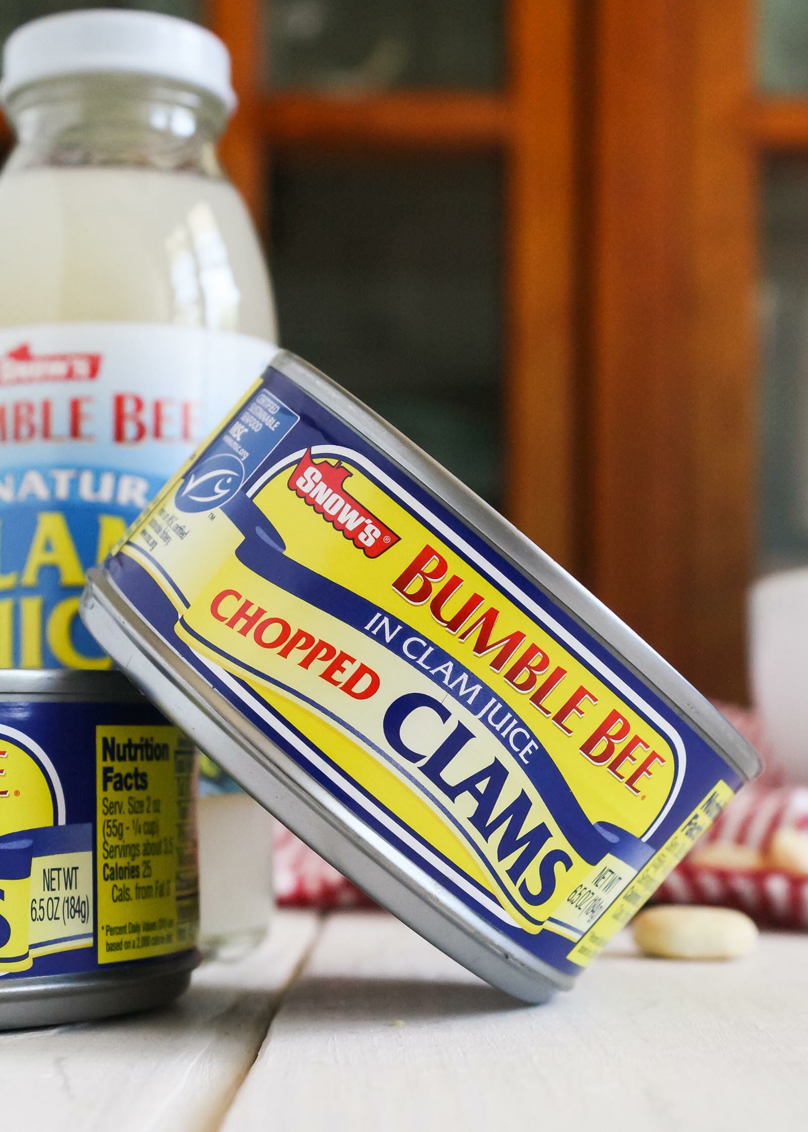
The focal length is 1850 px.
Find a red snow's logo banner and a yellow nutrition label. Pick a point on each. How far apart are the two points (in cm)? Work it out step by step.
Red snow's logo banner: at (340, 505), depth ≈ 24.4 cm
Yellow nutrition label: at (144, 843), depth ≈ 25.3 cm
Offset in the image plane ≈ 5.3 cm
Depth offset = 25.3 − 24.4 = 0.9 cm
Distance = √(offset in the image plane² + depth offset²) = √(5.3² + 0.9²) = 5.4 cm
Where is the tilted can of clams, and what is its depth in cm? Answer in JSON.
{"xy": [412, 684], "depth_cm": 23.9}
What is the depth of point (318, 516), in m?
0.245
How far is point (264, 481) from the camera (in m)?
0.250
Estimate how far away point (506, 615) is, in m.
0.239
